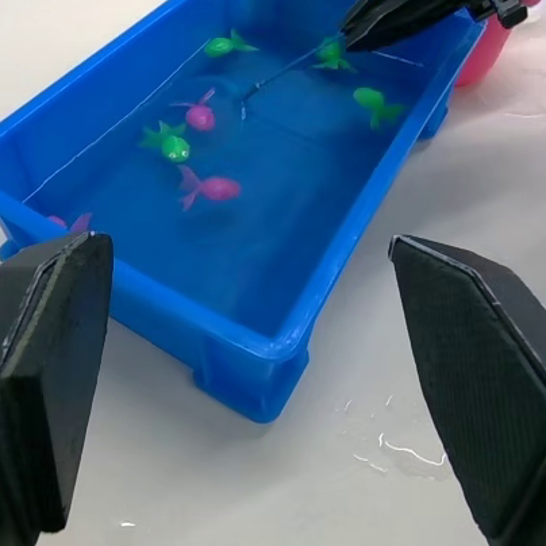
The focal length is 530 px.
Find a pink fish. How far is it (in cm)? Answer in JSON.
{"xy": [218, 188], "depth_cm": 33.2}
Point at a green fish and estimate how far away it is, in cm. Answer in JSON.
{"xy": [166, 139], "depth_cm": 35.6}
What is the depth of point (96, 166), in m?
0.339
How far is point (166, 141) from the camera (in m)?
0.354
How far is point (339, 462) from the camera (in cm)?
24.7
